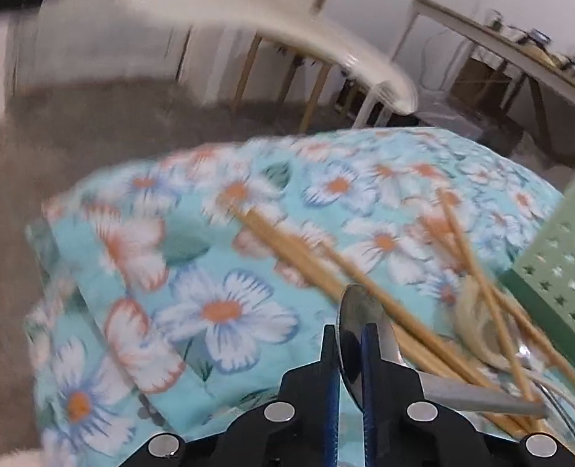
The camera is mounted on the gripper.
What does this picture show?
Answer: It shows a black gripper above a blue flower-patterned tablecloth with long wooden utensils or sticks lying on it.
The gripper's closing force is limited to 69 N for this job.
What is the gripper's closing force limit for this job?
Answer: The closing force limit is 69 N.
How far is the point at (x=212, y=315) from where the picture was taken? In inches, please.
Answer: Maybe 7.0 inches.
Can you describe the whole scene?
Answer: A black gripper reaches in from the bottom of the view over a table covered with a light blue floral cloth. Several long, thin wooden utensils or sticks lie on the cloth, with a grey, blade-like object near the gripper and a pale green object at the right edge. A blurry pale object crosses the top, and a brownish floor and some furniture legs show in the background.
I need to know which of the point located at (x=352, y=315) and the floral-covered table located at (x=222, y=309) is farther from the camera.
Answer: Farther: the floral-covered table
